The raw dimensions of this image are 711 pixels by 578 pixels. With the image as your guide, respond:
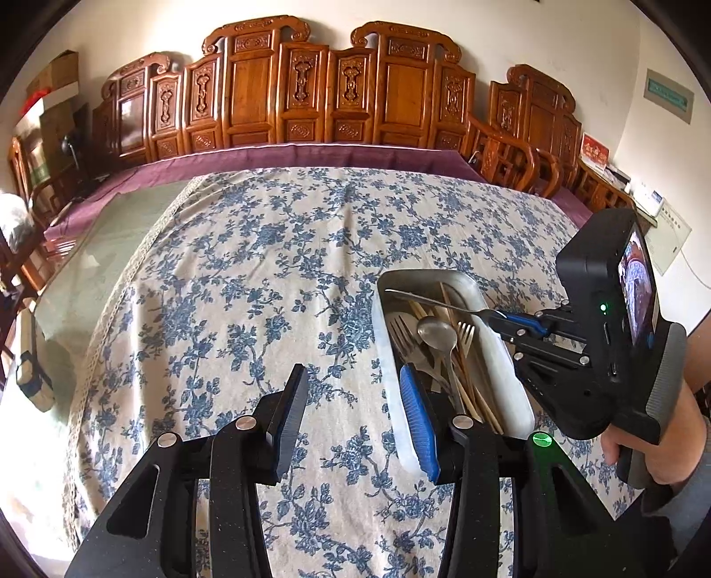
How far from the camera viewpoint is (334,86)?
3.061 ft

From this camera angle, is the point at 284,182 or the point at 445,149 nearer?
the point at 284,182

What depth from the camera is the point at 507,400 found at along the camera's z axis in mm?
233

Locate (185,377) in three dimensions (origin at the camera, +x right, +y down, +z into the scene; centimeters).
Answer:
(-18.3, 8.1, 24.7)

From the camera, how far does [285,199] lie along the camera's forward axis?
0.488 meters

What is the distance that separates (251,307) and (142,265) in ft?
0.776

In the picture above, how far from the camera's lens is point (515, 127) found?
1041 millimetres

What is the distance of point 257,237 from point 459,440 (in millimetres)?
410

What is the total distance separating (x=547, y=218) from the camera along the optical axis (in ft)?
1.911

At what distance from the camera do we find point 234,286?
333 millimetres

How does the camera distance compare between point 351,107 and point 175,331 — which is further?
point 351,107

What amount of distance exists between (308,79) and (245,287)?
1.124m

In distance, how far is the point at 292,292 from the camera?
1.105ft

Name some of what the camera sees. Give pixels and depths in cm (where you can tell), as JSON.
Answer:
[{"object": "blue-flowered tablecloth", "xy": [267, 276], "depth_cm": 35.2}, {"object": "metal spoon", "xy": [438, 331], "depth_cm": 28.3}, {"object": "thin metal utensil", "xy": [436, 300], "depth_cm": 31.1}, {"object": "steel tray", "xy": [511, 369]}]

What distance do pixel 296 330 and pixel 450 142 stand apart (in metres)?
1.263

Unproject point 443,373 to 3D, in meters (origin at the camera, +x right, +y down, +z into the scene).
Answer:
(0.089, 0.071, 0.258)

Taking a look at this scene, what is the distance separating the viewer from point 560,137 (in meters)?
1.031

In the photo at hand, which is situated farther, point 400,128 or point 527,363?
point 400,128
